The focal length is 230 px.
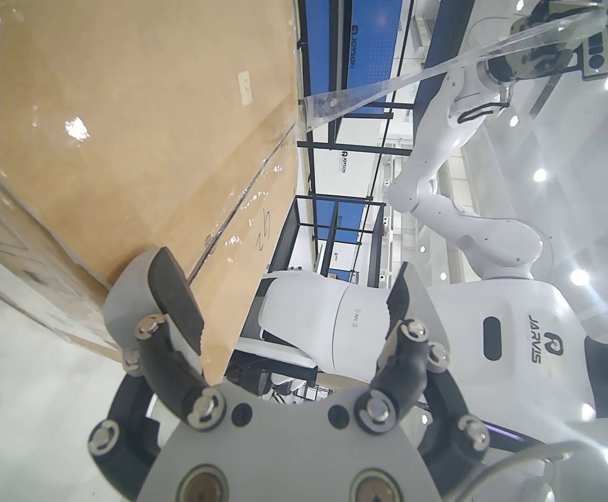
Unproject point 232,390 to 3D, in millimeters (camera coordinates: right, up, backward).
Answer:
(-17, -39, -65)

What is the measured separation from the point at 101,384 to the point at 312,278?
0.44 meters

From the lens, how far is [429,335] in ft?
0.28

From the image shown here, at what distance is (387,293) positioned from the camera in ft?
1.67

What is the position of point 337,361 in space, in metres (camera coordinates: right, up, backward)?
(0.101, -0.225, -0.479)

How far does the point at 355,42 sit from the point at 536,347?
9.945 ft

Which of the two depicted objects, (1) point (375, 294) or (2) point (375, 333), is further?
(1) point (375, 294)

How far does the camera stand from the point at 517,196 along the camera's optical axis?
3.47 m

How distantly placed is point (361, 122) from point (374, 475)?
11.698 ft

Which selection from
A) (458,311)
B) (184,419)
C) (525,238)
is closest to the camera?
(184,419)

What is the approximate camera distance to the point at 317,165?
12.063ft

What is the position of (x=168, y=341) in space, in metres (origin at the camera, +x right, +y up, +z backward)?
(-0.042, -0.029, -0.076)

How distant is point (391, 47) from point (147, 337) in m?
3.16

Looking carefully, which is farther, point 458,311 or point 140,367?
point 458,311

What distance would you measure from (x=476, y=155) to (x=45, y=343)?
595.3cm

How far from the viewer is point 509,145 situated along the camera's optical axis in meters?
3.78

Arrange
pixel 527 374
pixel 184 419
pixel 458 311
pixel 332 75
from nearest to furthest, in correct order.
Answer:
pixel 184 419, pixel 527 374, pixel 458 311, pixel 332 75

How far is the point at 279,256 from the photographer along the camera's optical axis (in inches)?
65.32

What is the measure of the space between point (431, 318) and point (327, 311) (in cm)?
42.3

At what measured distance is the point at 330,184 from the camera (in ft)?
12.76

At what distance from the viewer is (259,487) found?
45mm

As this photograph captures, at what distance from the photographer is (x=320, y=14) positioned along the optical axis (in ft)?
6.88

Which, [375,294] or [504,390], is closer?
[504,390]
